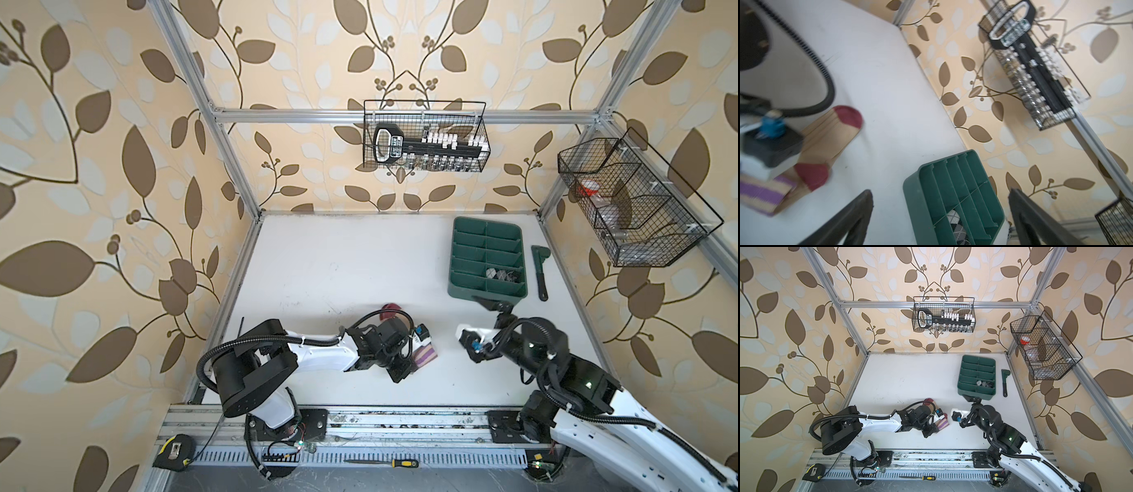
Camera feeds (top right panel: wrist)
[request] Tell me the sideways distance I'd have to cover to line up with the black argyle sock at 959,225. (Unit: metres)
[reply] For the fingers to line up with the black argyle sock at 959,225, the hand should shift 0.046 m right.
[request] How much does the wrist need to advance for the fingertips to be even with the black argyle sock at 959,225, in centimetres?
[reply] The black argyle sock at 959,225 lies ahead of the gripper tips, along the gripper axis, by 13.3 cm.
